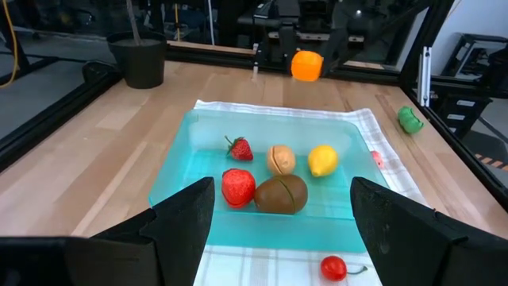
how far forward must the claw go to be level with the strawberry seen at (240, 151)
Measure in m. 0.264 metres.
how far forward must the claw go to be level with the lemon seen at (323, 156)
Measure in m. 0.243 metres.
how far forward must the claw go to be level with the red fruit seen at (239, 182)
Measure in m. 0.176 metres.
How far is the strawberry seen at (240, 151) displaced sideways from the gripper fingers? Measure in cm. Left 3.4 centimetres.
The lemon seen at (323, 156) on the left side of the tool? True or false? False.
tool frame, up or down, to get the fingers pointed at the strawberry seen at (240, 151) Down.
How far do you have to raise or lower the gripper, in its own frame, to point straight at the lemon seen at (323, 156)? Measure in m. Down 0.083 metres.
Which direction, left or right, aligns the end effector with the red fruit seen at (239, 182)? Left.
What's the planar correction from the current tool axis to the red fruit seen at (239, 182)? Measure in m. Left 0.031 metres, down 0.090 metres.
